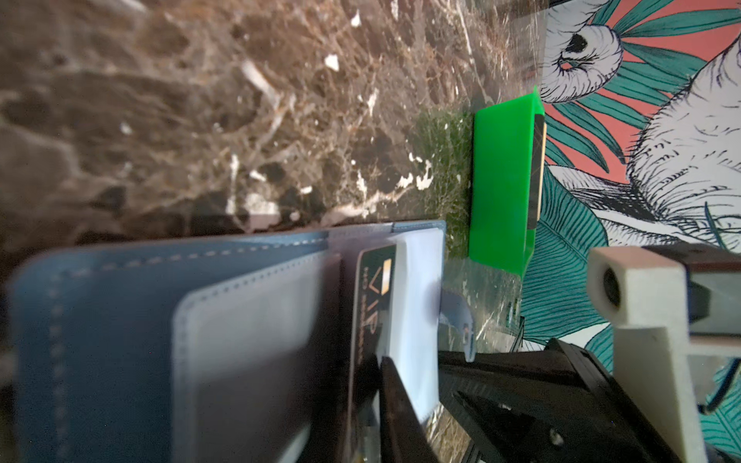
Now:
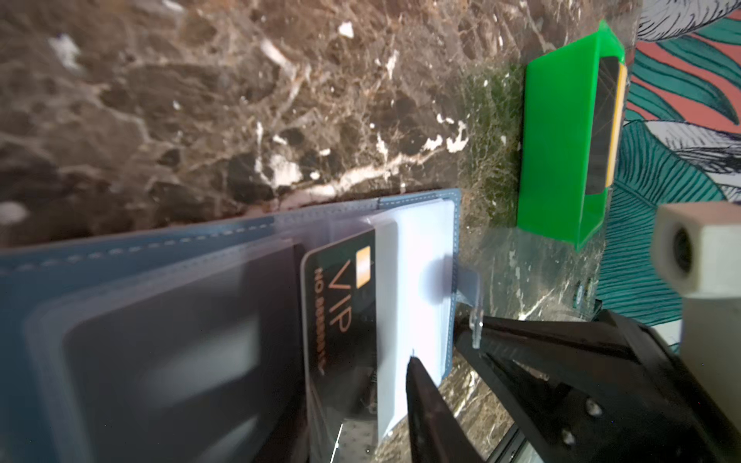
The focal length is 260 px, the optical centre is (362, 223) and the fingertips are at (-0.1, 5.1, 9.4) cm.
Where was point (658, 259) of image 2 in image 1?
[593, 293]
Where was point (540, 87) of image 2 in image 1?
[487, 133]
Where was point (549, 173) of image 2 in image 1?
[496, 209]
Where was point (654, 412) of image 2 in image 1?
[605, 436]
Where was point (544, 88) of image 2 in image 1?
[490, 135]
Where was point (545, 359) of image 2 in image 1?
[509, 393]
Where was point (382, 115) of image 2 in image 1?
[362, 151]
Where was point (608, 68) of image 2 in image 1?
[536, 123]
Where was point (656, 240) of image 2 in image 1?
[590, 277]
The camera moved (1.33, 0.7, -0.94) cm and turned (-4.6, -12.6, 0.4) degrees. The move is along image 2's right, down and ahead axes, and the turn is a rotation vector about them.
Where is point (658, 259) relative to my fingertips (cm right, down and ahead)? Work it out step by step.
Match in image 1: (593, 293)
Lens distortion: small
Corrected for the turn = (593, 293) rotated by (4.6, 12.6, -0.4) degrees = (716, 285)
Parallax in x = 716 - 658 = 58 px
Pixels from centre = 716 - 362 = 354 px
Depth = (focal length × move right - pixels from centre × move ahead) / parallax = (260 × 1.33 - 354 × (-0.94)) / 58 = (345.8 - (-332.76)) / 58 = 678.56 / 58 = 11.7 cm
Right of the camera = (x - centre x) × depth / focal length = (658 - 362) × 11.7 / 260 = 13.3 cm
Down from the camera = (y - centre y) × depth / focal length = (259 - 223) × 11.7 / 260 = 1.6 cm
Offset = (right, down, depth) - fingertips = (13.3, 1.6, 11.7) - (-0.1, 5.1, 9.4) = (13.4, -3.5, 2.3) cm
If I closed now, would that point be between the fingertips? no
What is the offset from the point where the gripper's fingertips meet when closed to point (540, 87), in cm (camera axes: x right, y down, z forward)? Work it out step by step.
Match in image 1: (487, 133)
Lens distortion: small
Corrected for the turn = (487, 133) rotated by (4.6, 12.6, -0.4) degrees = (573, 92)
Parallax in x = 573 - 540 = 33 px
Pixels from centre = 573 - 362 = 211 px
Depth = (focal length × move right - pixels from centre × move ahead) / parallax = (260 × 1.33 - 211 × (-0.94)) / 33 = (345.8 - (-198.34)) / 33 = 544.14 / 33 = 16.5 cm
Right of the camera ≈ 11.4 cm
Down from the camera ≈ -8.1 cm
Offset = (right, down, depth) - fingertips = (11.4, -8.1, 16.5) - (-0.1, 5.1, 9.4) = (11.5, -13.2, 7.1) cm
If I closed now, would that point be between the fingertips? no
